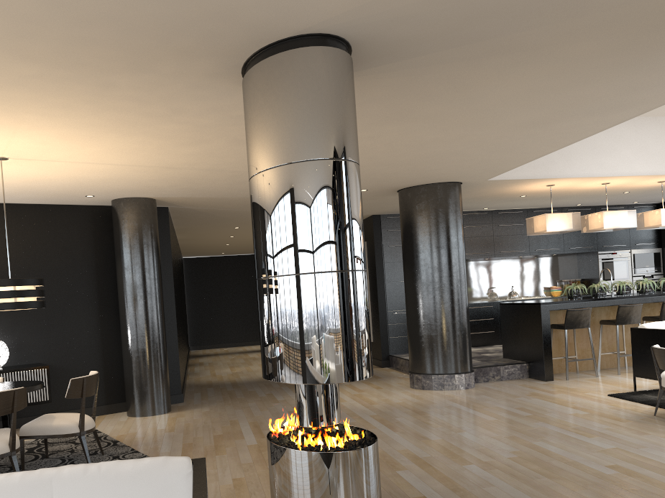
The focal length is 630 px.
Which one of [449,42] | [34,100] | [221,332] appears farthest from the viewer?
[221,332]

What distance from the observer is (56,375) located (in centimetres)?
784

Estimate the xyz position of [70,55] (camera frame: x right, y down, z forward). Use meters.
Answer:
(-1.40, -1.03, 3.51)

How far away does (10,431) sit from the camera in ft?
15.7

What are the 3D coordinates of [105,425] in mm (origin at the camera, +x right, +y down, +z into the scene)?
(-2697, 2086, 7366)

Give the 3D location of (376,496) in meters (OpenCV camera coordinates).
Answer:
(0.24, 1.35, 3.38)

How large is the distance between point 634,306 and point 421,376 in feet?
10.1

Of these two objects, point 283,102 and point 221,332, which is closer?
point 283,102

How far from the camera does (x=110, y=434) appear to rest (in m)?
6.79

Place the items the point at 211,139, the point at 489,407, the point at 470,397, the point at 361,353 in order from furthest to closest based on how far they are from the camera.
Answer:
the point at 470,397 → the point at 489,407 → the point at 211,139 → the point at 361,353

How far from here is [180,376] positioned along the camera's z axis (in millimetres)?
8725

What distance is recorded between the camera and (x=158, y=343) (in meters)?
7.93

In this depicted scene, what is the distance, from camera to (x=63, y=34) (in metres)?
3.24

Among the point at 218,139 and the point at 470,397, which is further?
the point at 470,397

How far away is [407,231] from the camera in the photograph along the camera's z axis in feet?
28.4

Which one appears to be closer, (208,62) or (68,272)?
(208,62)

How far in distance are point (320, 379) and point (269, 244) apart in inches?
31.6

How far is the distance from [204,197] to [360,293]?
5344mm

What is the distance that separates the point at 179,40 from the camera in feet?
11.2

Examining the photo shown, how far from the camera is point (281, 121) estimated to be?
3.48m

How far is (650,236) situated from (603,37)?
32.7 feet

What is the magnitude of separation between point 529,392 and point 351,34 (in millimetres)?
5595

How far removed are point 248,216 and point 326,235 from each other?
7292 millimetres
